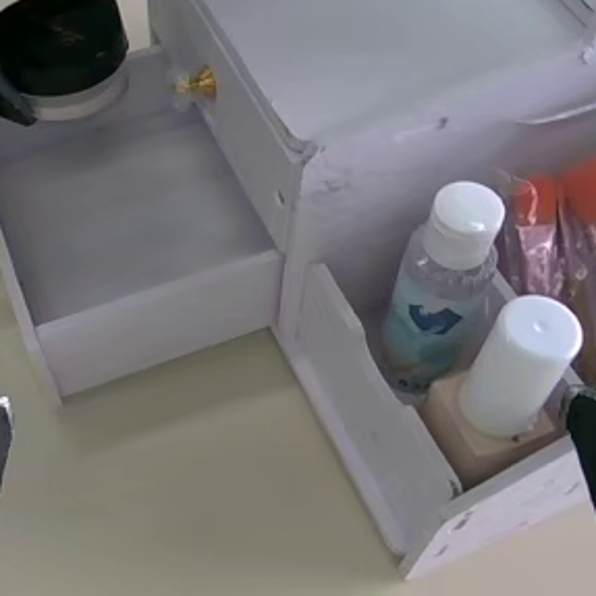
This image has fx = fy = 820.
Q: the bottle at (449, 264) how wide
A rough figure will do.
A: Roughly 0.03 m.
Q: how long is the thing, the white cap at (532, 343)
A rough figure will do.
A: Roughly 0.05 m.
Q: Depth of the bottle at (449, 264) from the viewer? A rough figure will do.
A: Roughly 0.28 m.
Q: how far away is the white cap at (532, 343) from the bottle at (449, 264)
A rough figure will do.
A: Roughly 0.05 m.
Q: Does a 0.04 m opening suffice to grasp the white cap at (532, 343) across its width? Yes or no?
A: Yes.
